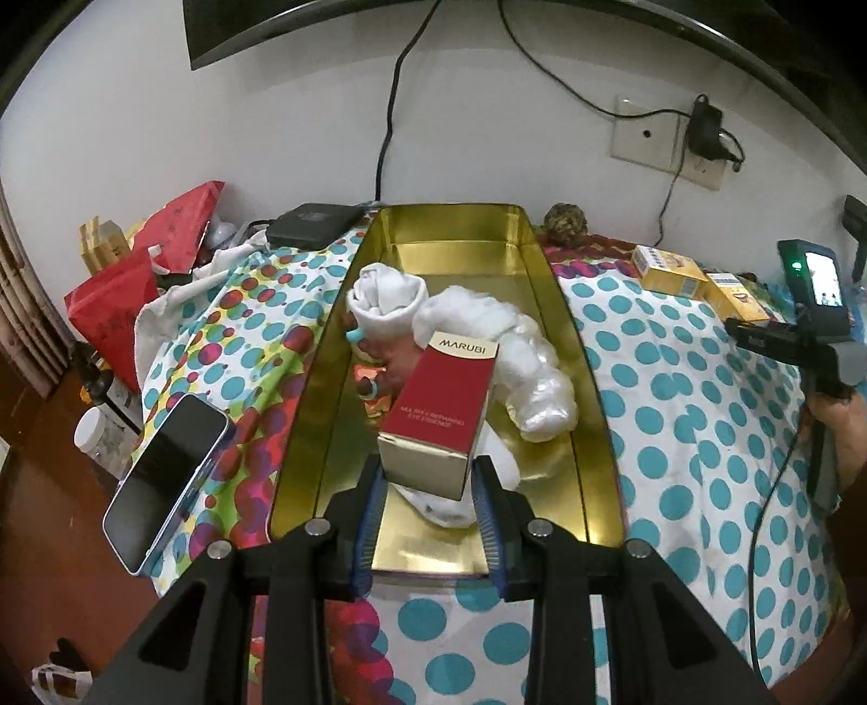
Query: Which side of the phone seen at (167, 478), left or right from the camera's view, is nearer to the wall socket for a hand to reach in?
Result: Right.
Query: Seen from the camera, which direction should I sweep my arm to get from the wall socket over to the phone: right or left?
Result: Left.
